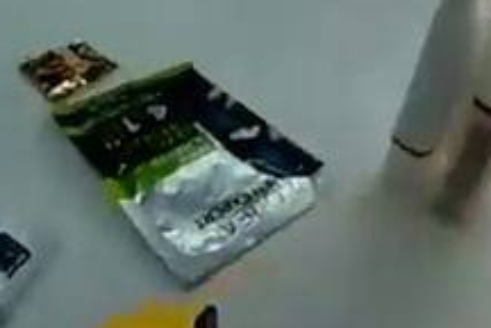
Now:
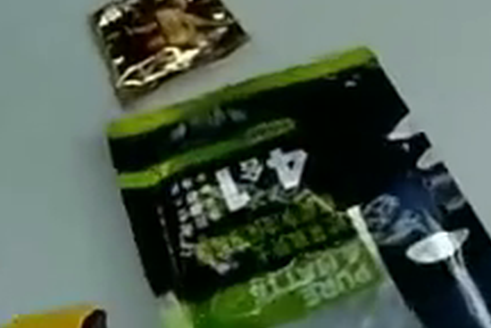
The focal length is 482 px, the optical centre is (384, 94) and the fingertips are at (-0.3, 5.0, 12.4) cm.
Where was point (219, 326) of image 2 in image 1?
[138, 183]
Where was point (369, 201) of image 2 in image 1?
[204, 119]
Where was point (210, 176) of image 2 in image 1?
[117, 121]
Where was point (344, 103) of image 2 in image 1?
[181, 85]
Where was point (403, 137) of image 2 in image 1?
[216, 95]
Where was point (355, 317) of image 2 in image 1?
[208, 164]
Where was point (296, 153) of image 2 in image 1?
[161, 106]
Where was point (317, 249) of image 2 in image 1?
[181, 142]
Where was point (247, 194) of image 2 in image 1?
[139, 124]
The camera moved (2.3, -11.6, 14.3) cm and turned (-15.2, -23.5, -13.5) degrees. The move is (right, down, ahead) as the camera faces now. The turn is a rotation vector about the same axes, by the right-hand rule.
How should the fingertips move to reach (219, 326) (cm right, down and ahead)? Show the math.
Match in image 1: (138, 183)
Lens distortion: too large to triangulate
Depth: about 13.5 cm
Right of the camera: about -5.3 cm
Down from the camera: about 7.4 cm
Offset = (right, down, depth) - fingertips = (-5.3, 7.4, 13.5) - (-0.3, 5.0, 12.4) = (-5.0, 2.4, 1.1) cm
Is that point where the fingertips would close? no
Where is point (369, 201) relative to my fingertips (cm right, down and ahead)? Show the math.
Match in image 1: (204, 119)
Lens distortion: small
With the camera's turn undone = (204, 119) rotated by (15.2, 23.5, 13.5) degrees = (421, -27)
Disparity in y = -27 - 201 = -228 px
Pixels from centre = -27 - 94 = -121 px
Depth = (focal length * move down - pixels from centre * move ahead) / disparity = (482 * (-11.6) - (-121) * 14.3) / (-228) = (-5591.2 - (-1730.3)) / (-228) = -3860.9 / (-228) = 16.9 cm
Right of the camera = (x - centre x) * depth / focal length = (369 - 384) * 16.9 / 482 = -0.5 cm
Down from the camera = (y - centre y) * depth / focal length = (201 - 94) * 16.9 / 482 = 3.8 cm
Offset = (right, down, depth) - fingertips = (-0.5, 3.8, 16.9) - (-0.3, 5.0, 12.4) = (-0.2, -1.2, 4.5) cm
Is that point where the fingertips would close? no
